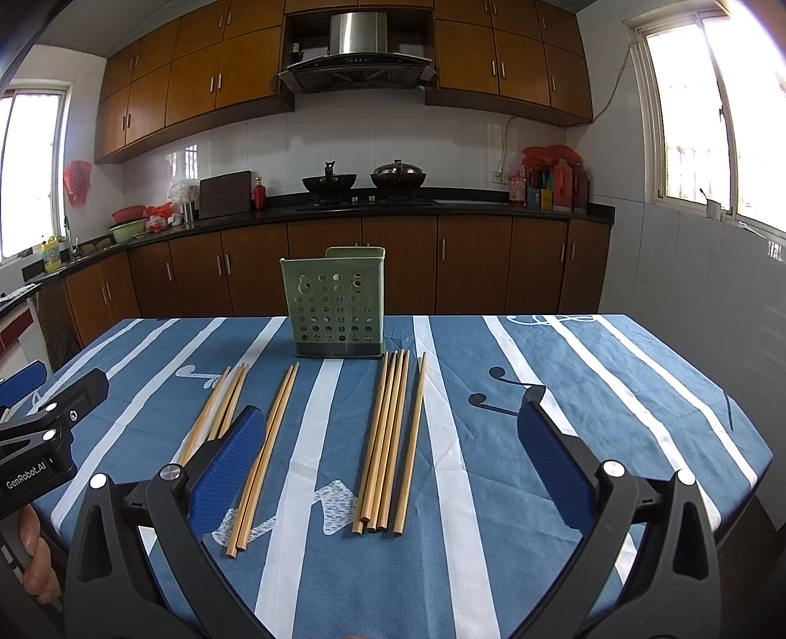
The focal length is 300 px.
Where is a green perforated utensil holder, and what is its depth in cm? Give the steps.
Position in the image: (337, 303)
Edge pixels: (332, 247), (332, 358)
Apparent span = 358 - 247 = 111 px
Real span ≈ 15.6 cm
Distance = focal length * real span / apparent span = 300 * 15.6 / 111 = 42.2 cm
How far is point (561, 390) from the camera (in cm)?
34.0
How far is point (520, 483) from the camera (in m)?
0.22
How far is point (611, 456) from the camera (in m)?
0.23
